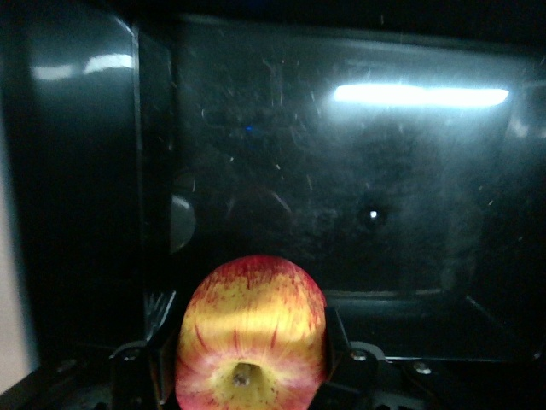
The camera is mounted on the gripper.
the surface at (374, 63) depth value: 18.9 centimetres
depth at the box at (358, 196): 21.1 centimetres
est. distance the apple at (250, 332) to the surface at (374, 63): 16.1 centimetres
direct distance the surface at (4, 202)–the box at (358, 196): 17.6 centimetres
